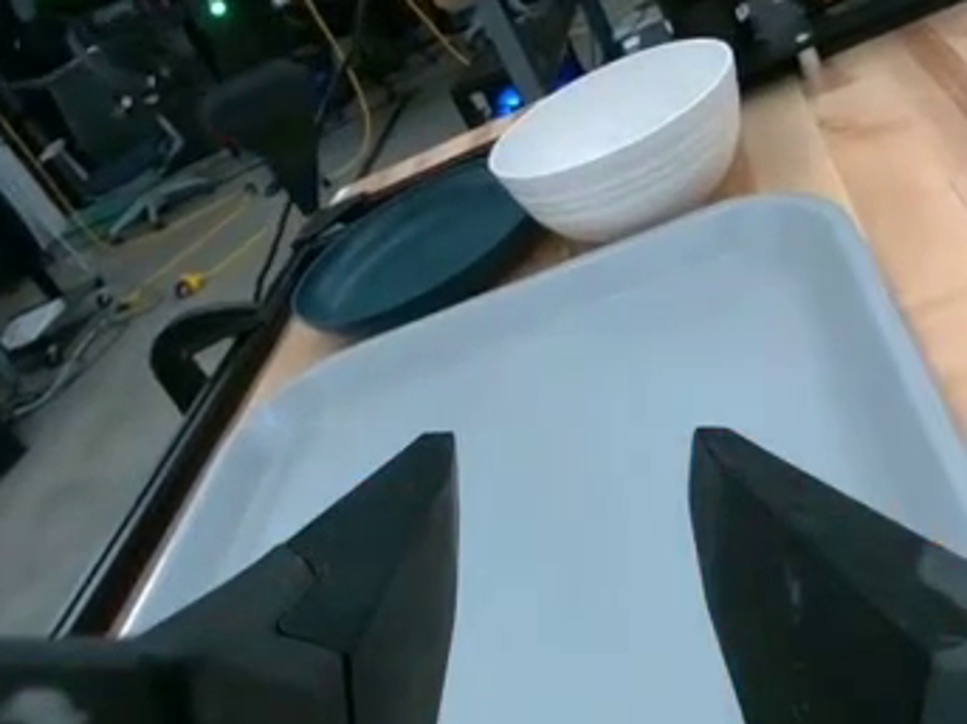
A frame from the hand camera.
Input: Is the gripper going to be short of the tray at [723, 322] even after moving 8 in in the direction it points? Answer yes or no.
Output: yes
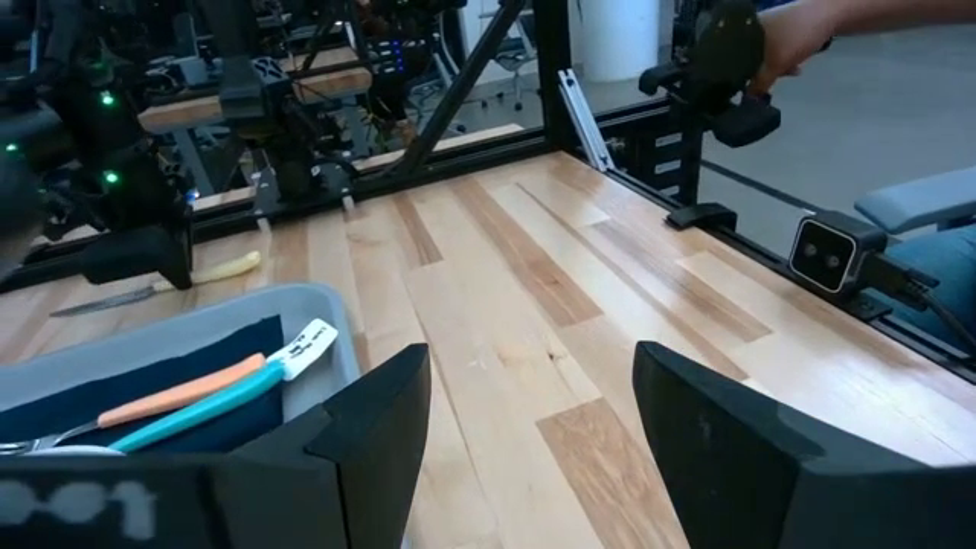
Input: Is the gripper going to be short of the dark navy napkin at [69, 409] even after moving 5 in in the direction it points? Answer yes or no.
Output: yes
